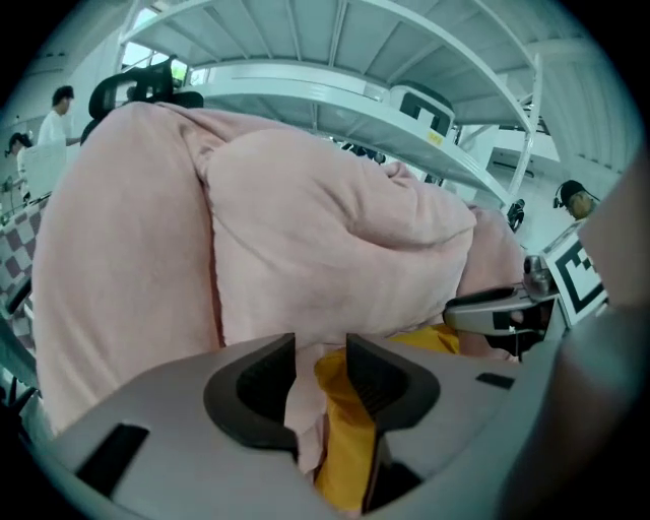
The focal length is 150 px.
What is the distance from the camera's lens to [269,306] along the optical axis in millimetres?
118

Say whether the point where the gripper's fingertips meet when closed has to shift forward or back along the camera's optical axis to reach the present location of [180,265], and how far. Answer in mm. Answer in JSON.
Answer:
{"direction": "back", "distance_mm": 25}

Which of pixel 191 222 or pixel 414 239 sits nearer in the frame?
pixel 191 222

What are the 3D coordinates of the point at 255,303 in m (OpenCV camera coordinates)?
(-0.054, 0.034, 0.116)

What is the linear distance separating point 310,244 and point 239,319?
0.297ft

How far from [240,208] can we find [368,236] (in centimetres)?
10.0

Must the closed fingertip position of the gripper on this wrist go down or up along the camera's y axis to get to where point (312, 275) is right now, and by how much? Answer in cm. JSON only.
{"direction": "up", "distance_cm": 4.2}

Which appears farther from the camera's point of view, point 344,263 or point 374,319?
point 374,319

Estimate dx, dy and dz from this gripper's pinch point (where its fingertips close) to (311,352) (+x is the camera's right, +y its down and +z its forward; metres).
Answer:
(-0.021, 0.054, 0.053)

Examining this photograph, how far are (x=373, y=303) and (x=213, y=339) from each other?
5.97 inches

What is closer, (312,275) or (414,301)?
(312,275)

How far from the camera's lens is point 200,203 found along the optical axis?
94 mm

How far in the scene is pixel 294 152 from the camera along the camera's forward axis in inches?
3.89

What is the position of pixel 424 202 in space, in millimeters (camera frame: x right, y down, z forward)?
(103, -60, 135)

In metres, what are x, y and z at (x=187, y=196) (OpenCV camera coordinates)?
(-0.097, -0.046, 0.085)

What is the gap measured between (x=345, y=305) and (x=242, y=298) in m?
0.089

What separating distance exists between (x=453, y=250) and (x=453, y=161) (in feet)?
1.704

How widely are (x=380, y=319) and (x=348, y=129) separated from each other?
2.714 feet

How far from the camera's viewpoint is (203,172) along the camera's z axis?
88 mm

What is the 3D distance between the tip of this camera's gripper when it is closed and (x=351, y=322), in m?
0.044

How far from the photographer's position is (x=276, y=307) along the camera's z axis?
11.9 centimetres

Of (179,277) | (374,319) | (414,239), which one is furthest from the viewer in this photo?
(374,319)

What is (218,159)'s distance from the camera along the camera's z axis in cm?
8.9

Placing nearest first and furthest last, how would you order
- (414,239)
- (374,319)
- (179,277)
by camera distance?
(179,277) < (414,239) < (374,319)

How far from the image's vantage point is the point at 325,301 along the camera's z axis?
0.127 meters

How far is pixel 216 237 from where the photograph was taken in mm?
105

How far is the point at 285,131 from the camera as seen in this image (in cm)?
10.2
